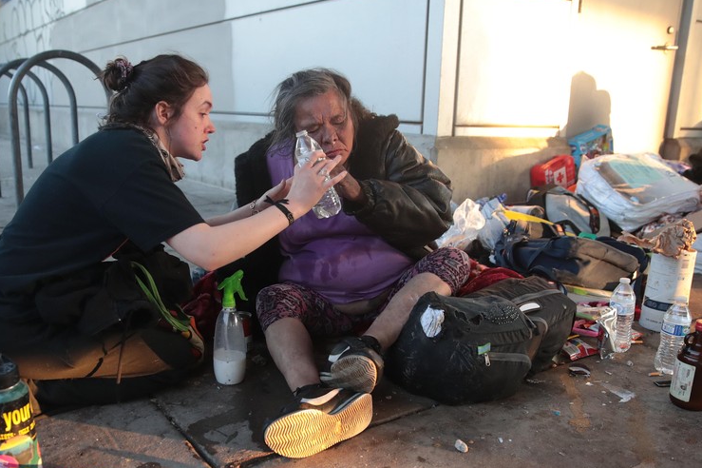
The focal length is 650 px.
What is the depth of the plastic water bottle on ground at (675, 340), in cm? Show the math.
Endpoints: (682, 296), (664, 374)
Real size ≈ 33.0 cm
Apparent size = sqrt((682 - 664)^2 + (374 - 296)^2) = 80 px
Distance = focal length * real size / apparent size = 650 * 33.0 / 80 = 268.1 cm
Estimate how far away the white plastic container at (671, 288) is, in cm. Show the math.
Endpoints: (671, 256), (658, 332)
Real size ≈ 37.0 cm
Apparent size = sqrt((671 - 658)^2 + (332 - 256)^2) = 77 px
Distance = focal length * real size / apparent size = 650 * 37.0 / 77 = 312.3 cm
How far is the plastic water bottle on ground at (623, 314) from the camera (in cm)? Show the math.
Endpoints: (622, 277), (622, 353)
Real size ≈ 34.0 cm
Apparent size = 353 - 277 = 76 px
Distance = focal length * real size / apparent size = 650 * 34.0 / 76 = 290.8 cm
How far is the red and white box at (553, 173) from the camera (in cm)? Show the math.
Endpoints: (530, 171), (576, 171)
Real size ≈ 38.1 cm
Apparent size = 576 - 530 = 46 px
Distance = focal length * real size / apparent size = 650 * 38.1 / 46 = 538.4 cm
